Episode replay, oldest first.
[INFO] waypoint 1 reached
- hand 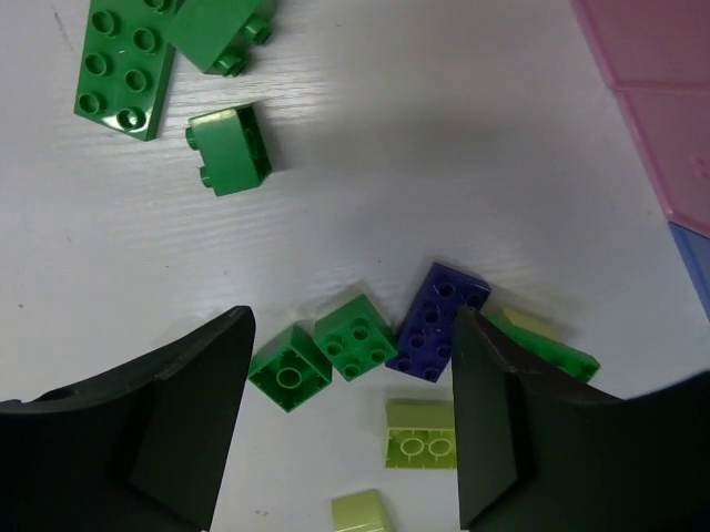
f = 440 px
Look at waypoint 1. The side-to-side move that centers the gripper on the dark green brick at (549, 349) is 10.0 cm to the right.
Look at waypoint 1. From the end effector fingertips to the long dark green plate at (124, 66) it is 13.5 cm.
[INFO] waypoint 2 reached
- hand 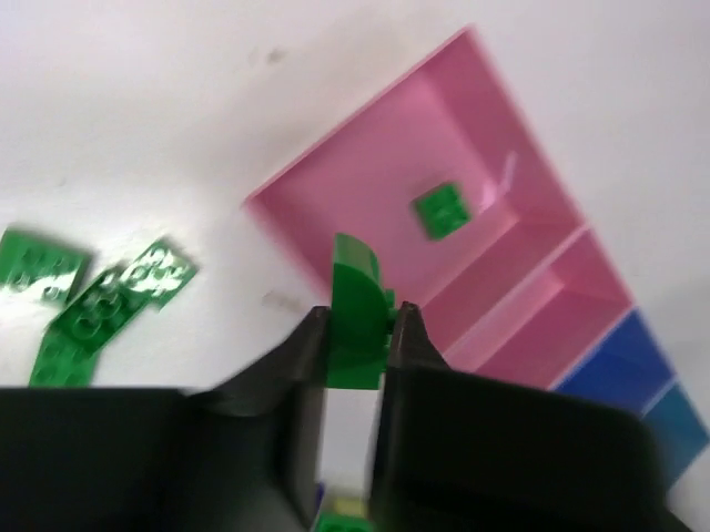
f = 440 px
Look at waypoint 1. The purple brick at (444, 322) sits 9.1 cm from the gripper's fingertips.
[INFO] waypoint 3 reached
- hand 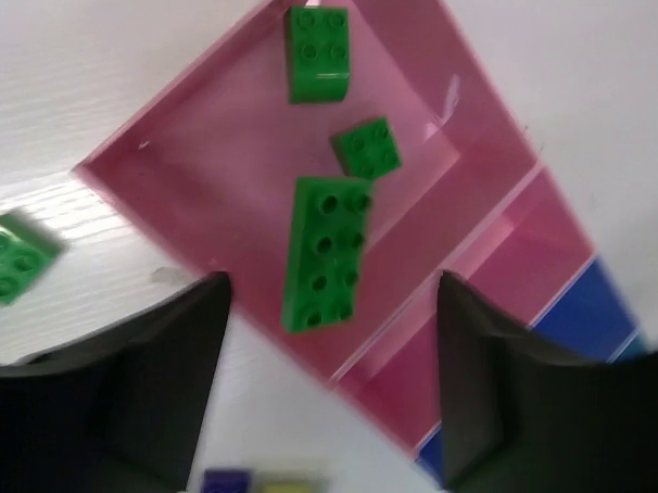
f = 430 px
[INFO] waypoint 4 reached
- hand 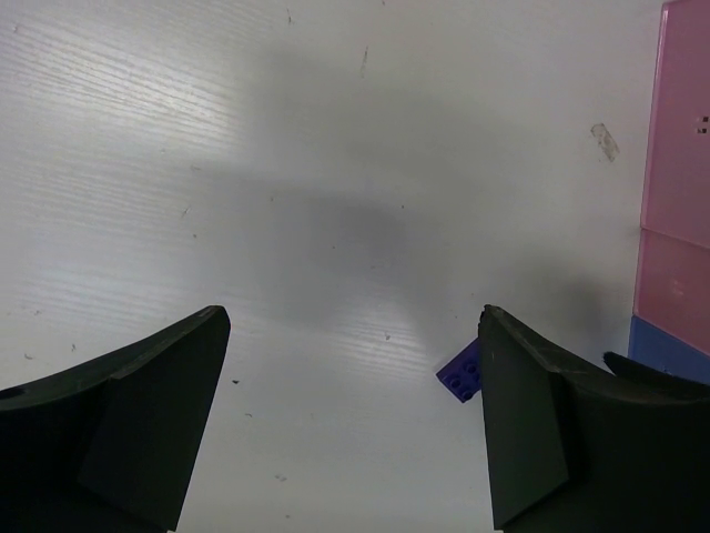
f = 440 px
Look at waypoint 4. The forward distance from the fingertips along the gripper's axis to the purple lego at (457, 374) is 6.4 cm.
